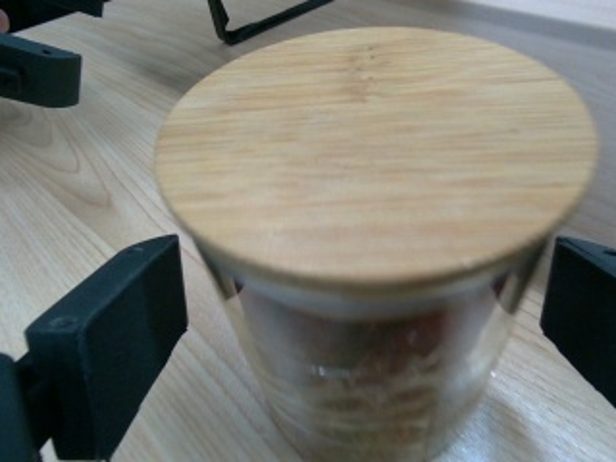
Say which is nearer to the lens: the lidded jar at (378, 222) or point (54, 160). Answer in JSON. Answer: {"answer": "lidded jar at (378, 222)"}
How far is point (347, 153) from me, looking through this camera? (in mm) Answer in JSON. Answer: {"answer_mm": 61}
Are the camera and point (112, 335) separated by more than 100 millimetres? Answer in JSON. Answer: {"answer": false}
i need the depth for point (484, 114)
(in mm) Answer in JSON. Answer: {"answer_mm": 64}
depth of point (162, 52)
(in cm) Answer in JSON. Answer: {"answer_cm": 31.3}
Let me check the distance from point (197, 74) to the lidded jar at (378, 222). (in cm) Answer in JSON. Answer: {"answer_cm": 26.4}
